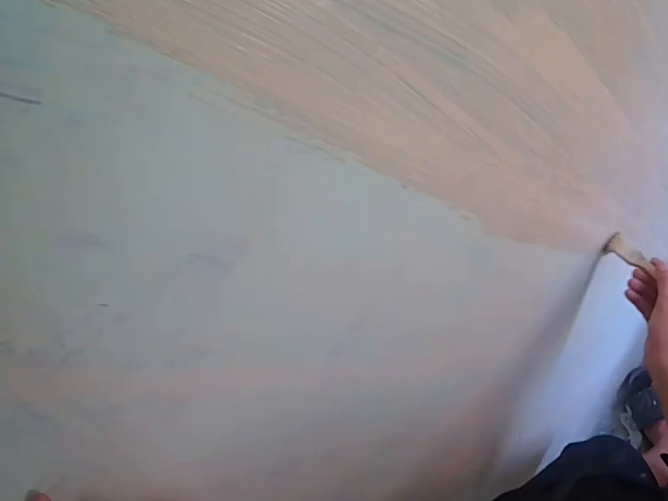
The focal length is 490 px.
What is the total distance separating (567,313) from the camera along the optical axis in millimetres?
582

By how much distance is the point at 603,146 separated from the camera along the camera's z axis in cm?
40.4

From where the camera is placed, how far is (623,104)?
0.382m

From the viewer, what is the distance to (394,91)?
24.6 centimetres

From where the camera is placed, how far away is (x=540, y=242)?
428 millimetres

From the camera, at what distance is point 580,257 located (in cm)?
51.2
